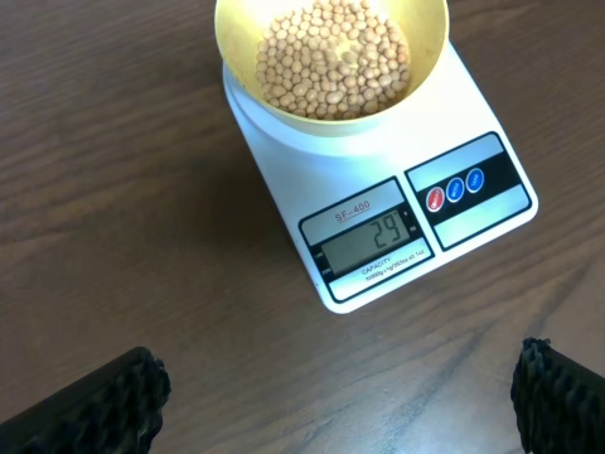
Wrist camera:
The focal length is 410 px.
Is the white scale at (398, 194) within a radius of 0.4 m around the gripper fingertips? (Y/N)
Y
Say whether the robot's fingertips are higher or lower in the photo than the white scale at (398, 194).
lower
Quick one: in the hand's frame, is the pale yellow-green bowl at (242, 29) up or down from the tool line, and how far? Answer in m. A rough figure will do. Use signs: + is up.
0.07
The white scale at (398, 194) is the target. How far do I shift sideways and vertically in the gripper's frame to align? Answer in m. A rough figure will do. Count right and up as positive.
[0.04, -0.02]
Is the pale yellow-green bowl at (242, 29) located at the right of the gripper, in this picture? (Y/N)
N
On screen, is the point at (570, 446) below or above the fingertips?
below
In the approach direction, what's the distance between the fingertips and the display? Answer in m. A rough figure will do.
0.15
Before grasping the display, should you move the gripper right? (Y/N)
Y
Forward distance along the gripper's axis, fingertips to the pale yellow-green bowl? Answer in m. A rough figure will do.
0.18
